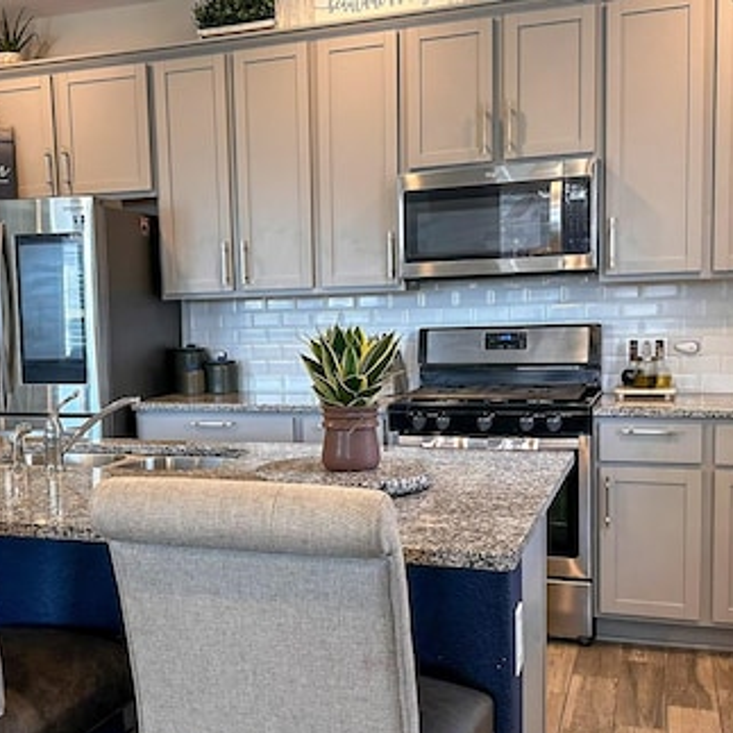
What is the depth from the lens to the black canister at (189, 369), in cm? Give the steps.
Edges: (189, 344), (189, 395)
Actual size parallel to the image plane ~ 23.8 cm
Size in the image = 395 - 344 = 51 px
Focal length ~ 1010 px
Depth = focal length * actual size / size in the image = 1010 * 23.8 / 51 = 471.3 cm
